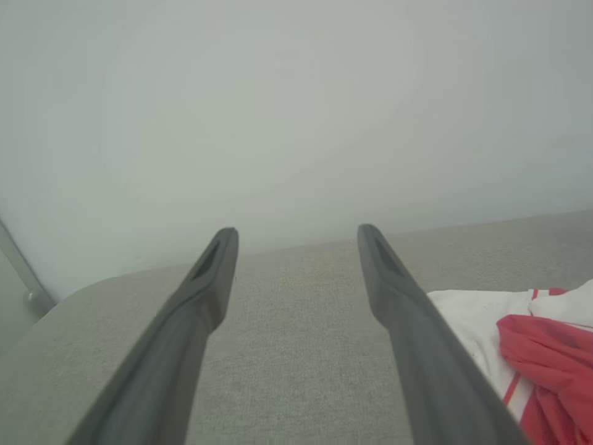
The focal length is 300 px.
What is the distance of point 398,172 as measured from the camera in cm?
59.4

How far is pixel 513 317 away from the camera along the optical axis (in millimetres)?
217

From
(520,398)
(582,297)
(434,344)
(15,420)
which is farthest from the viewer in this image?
(15,420)

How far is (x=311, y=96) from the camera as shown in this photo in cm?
53.9

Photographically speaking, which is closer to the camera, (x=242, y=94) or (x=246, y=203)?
(x=242, y=94)

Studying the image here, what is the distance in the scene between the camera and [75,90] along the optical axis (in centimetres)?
54.4

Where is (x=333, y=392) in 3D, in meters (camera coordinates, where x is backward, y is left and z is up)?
(-0.245, -0.030, -0.138)

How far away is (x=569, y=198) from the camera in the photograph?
0.610m

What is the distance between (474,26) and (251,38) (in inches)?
15.24

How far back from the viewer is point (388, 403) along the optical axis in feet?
0.750

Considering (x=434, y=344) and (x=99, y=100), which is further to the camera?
(x=99, y=100)

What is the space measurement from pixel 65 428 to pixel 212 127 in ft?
1.545

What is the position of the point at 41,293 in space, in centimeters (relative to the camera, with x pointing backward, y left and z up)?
(-73.1, 60.8, -16.9)

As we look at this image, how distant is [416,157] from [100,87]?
0.601 metres

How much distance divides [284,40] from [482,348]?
522 millimetres

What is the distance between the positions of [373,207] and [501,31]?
0.390m

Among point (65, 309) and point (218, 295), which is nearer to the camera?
point (218, 295)

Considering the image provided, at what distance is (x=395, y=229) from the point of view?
0.646 m

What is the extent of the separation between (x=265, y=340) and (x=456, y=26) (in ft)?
1.893

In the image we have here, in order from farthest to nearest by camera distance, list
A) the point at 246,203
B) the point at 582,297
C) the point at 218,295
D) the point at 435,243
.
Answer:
the point at 246,203 > the point at 435,243 > the point at 582,297 > the point at 218,295

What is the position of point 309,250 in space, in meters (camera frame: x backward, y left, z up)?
(-0.475, -0.020, -0.043)

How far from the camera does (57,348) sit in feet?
1.192

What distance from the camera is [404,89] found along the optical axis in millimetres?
530
